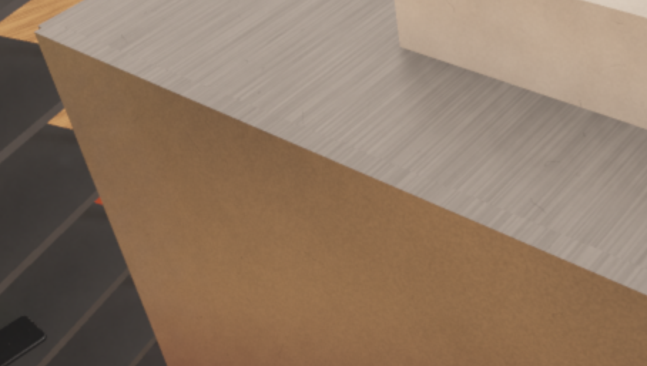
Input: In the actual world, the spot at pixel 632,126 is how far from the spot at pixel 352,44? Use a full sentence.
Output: The direct distance between the spot at pixel 632,126 and the spot at pixel 352,44 works out to 102 millimetres.
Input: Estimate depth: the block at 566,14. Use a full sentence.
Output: The block at 566,14 has a depth from the camera of 274 millimetres.
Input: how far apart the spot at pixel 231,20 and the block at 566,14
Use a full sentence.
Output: Taking depth into account, the spot at pixel 231,20 and the block at 566,14 are 133 millimetres apart.
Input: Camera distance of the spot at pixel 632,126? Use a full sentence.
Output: From where the picture was taken, the spot at pixel 632,126 is about 280 millimetres away.
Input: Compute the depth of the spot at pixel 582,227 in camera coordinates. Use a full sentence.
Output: By my estimate, the spot at pixel 582,227 is 251 millimetres from the camera.
